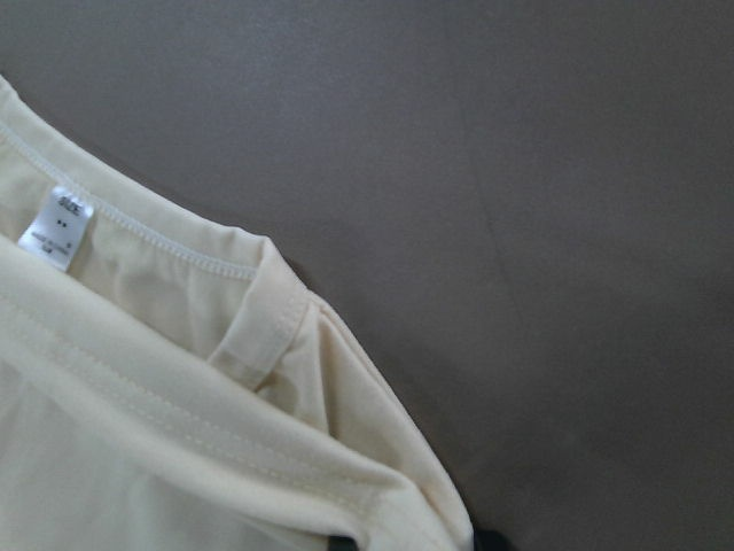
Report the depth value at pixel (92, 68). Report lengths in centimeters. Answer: 19.9
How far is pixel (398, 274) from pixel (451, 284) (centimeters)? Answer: 1.6
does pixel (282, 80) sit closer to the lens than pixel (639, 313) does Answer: No.
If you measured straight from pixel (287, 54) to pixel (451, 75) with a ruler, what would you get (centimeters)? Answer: 5.6
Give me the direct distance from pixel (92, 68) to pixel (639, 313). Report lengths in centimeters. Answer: 20.5
